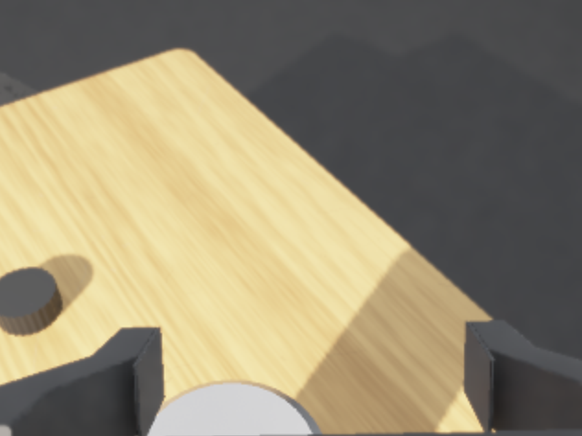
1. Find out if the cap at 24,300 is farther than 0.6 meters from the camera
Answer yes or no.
no
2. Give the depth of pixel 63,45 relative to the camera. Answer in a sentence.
It's roughly 2.33 meters from the lens.
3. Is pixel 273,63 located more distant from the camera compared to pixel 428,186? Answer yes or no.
yes
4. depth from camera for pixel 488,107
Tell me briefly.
2.10 meters.
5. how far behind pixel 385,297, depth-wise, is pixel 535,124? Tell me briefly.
Estimated 1.63 meters.
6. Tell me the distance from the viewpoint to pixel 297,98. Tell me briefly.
About 2.13 meters from the camera.
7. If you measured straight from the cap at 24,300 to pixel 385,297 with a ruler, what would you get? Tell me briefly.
About 0.21 meters, straight-line.
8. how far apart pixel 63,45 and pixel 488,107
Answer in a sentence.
That's roughly 1.43 meters.
